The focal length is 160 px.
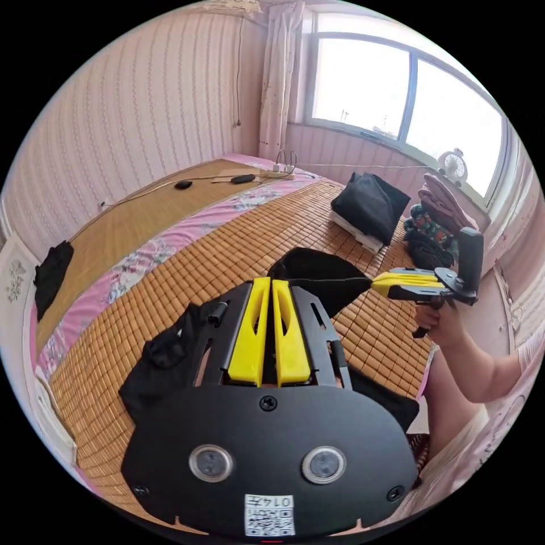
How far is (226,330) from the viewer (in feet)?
0.253

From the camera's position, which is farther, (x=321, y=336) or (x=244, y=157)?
(x=244, y=157)

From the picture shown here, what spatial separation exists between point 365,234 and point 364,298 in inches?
10.58

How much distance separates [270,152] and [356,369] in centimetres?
199.5

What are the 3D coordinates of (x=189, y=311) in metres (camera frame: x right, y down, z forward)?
(-0.217, 0.083, 0.367)

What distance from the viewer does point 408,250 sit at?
575mm

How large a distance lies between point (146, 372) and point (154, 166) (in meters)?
1.556

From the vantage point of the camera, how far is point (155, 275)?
1.460 ft

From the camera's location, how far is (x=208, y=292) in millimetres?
420

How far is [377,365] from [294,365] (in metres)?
0.393

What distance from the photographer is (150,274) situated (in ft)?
1.461

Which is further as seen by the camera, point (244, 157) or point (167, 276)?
point (244, 157)

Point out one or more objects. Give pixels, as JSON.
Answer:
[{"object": "window", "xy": [397, 96]}, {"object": "black short sleeve", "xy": [318, 278]}, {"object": "small fan", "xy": [453, 164]}]

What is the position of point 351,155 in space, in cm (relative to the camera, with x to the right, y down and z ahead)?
(72.8, -117.9, 114.8)

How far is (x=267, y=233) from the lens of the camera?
1.911 ft

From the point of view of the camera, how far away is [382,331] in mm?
369

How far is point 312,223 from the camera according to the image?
63.9cm

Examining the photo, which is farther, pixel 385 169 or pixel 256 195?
pixel 385 169
